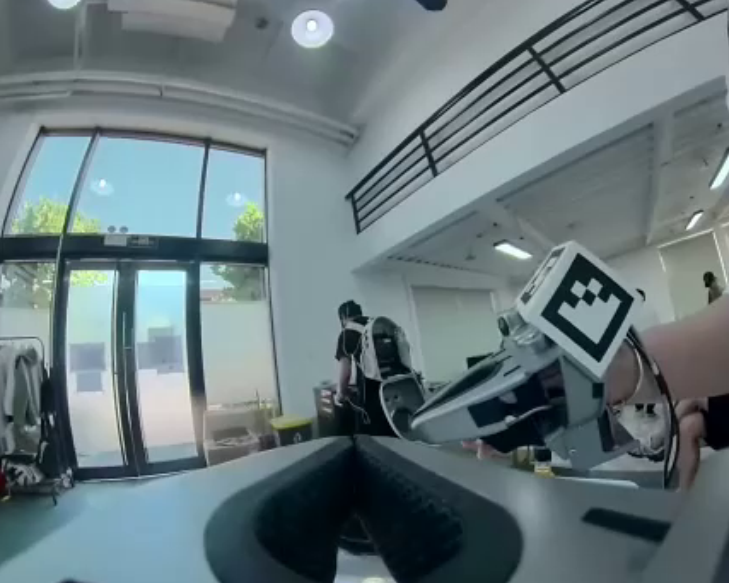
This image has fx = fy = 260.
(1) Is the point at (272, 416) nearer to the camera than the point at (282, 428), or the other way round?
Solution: the point at (282, 428)
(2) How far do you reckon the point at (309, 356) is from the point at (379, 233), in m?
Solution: 2.44 meters
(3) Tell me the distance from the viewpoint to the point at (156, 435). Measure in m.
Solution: 2.66 meters
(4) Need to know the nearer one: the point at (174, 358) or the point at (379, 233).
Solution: the point at (174, 358)
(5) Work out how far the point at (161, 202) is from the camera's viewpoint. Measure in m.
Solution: 3.42 meters
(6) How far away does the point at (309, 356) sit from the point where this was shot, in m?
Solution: 4.02 meters
